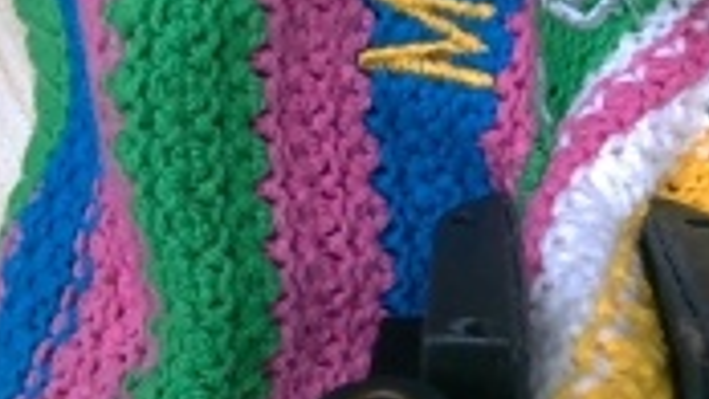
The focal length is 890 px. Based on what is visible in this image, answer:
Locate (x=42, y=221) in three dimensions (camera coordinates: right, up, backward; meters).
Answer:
(-0.034, -0.003, -0.105)

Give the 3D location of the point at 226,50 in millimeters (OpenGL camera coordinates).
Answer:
(-12, 15, -91)

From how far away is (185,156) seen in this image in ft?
0.305

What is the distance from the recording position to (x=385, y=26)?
9.4 cm

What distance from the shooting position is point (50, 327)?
0.102 metres

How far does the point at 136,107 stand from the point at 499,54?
0.038m

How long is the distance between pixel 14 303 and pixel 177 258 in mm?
22

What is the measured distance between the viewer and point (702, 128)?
0.305 feet

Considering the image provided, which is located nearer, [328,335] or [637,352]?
[637,352]

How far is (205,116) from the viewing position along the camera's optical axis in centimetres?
9.2

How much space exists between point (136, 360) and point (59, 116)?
32 mm

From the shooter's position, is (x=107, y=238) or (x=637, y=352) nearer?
(x=637, y=352)

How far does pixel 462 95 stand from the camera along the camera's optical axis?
0.096 m

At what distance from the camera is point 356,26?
94 mm

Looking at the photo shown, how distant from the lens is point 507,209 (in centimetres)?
9.5

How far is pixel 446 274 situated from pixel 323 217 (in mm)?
19

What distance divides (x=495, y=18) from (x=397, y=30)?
0.035 ft

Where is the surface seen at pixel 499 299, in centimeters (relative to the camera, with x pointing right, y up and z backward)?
(1.3, -0.9, -7.7)

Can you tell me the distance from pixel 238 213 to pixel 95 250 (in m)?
0.018

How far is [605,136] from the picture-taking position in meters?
0.095

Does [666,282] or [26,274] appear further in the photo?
[26,274]
